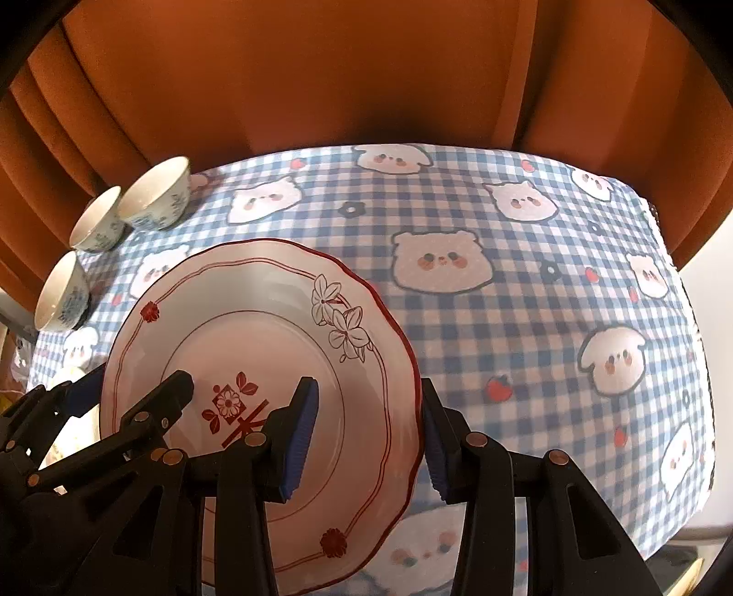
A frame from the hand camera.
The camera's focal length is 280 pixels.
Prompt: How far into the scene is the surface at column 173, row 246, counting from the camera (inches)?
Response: Roughly 11.9 inches.

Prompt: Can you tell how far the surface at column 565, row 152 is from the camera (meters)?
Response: Estimated at 0.320 meters.

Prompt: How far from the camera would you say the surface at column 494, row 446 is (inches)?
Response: Looks like 2.7 inches.

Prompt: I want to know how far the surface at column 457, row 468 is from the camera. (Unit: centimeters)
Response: It's roughly 6.6 centimeters from the lens.

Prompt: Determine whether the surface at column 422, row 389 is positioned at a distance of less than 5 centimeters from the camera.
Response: no

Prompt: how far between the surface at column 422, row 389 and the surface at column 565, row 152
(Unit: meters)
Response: 0.479 meters

